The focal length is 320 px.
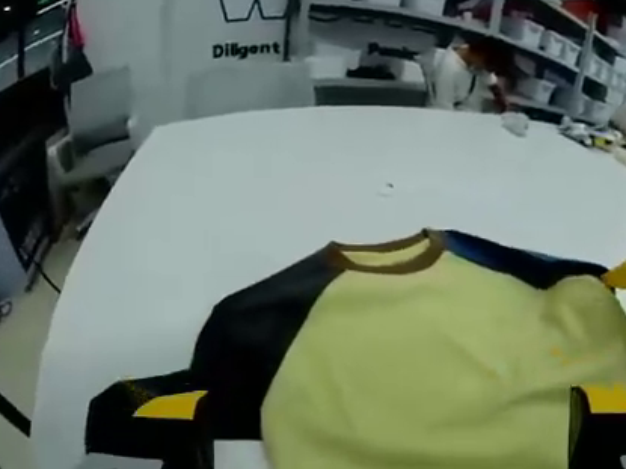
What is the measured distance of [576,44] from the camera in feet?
7.350

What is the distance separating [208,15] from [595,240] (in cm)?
259.4

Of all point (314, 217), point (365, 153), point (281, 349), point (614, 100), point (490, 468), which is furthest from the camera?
point (614, 100)

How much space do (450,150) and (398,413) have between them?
0.618 metres

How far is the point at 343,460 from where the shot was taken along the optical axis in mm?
164

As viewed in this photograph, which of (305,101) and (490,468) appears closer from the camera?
(490,468)

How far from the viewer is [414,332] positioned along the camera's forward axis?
0.814 feet

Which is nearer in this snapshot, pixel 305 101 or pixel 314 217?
pixel 314 217

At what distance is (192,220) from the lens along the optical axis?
1.348 feet

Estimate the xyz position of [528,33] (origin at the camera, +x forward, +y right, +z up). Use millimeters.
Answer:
(1983, 1801, 1898)

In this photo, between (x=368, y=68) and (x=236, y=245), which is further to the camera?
(x=368, y=68)

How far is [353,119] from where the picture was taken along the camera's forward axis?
0.834 meters

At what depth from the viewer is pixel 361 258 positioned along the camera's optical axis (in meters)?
0.330

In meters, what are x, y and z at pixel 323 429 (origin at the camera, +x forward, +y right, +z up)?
(0.184, 0.001, -0.127)

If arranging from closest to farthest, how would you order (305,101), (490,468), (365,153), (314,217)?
(490,468)
(314,217)
(365,153)
(305,101)

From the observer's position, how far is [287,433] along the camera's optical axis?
0.598 feet

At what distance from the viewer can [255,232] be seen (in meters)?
0.385

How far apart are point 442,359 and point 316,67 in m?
1.987

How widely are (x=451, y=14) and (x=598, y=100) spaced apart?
2590mm

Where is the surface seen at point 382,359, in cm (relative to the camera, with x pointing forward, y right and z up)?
(22.9, 5.1, -9.7)

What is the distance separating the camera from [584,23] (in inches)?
74.97

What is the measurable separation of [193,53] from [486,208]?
2400 mm

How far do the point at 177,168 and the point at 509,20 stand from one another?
3118mm
